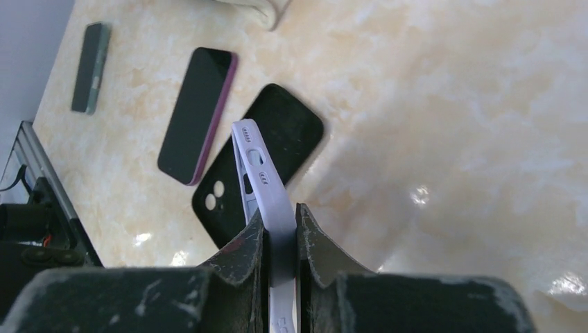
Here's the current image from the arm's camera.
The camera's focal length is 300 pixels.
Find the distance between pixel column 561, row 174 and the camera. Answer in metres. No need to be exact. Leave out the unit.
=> 0.16
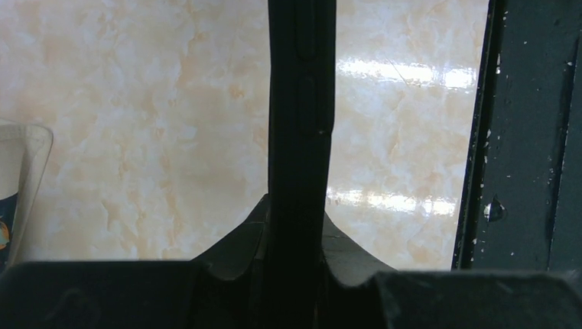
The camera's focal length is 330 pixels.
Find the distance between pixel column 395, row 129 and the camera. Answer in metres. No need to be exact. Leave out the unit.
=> 0.29
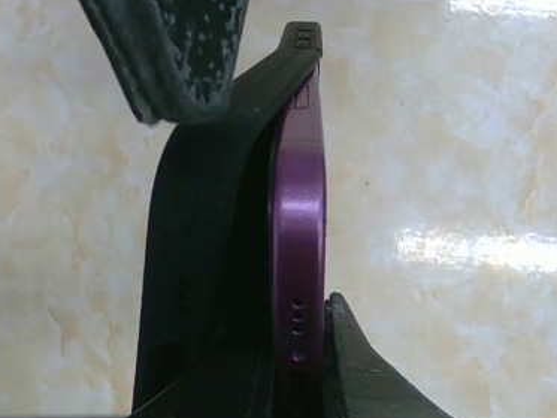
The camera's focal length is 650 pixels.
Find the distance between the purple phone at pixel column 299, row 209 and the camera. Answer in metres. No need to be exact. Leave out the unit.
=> 0.09
